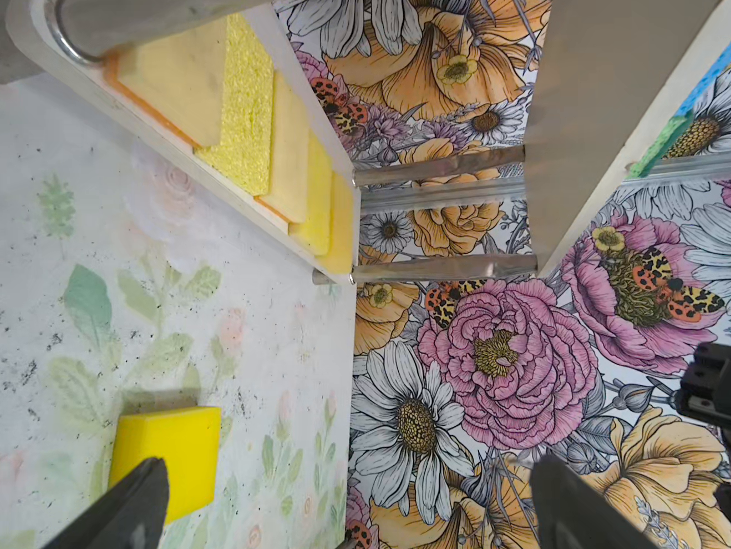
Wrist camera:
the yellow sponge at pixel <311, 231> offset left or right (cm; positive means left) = +5
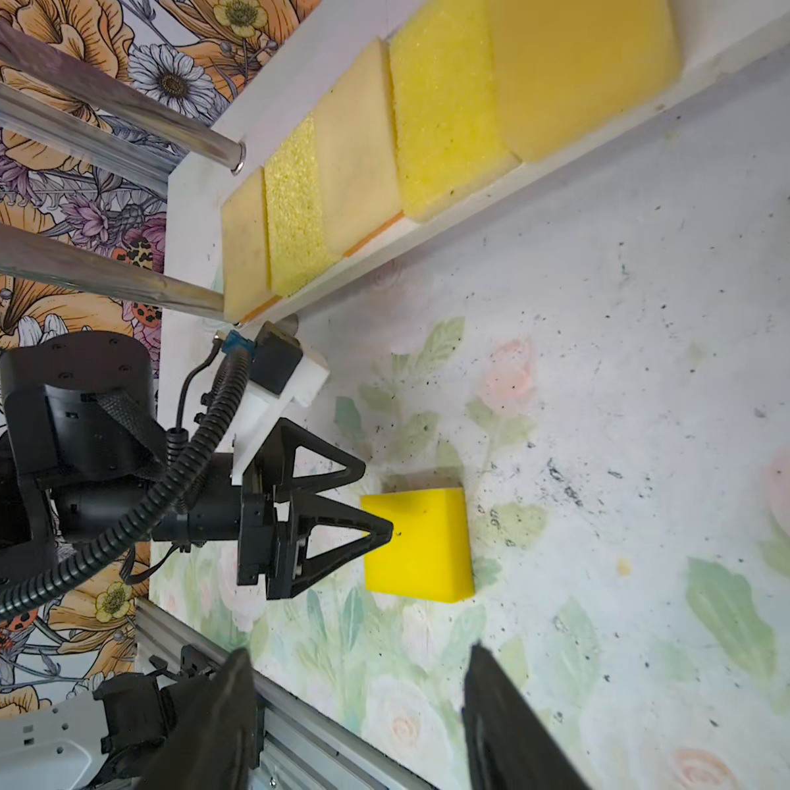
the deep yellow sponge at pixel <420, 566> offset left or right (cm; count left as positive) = -4
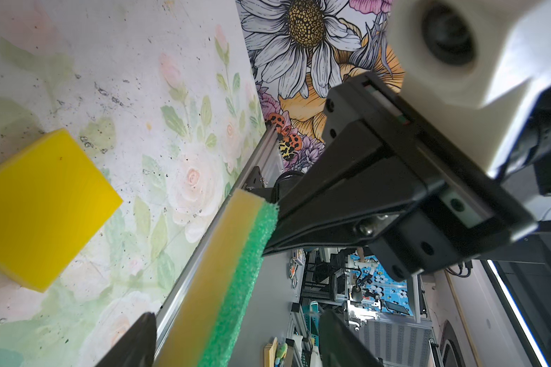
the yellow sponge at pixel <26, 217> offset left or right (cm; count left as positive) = +14
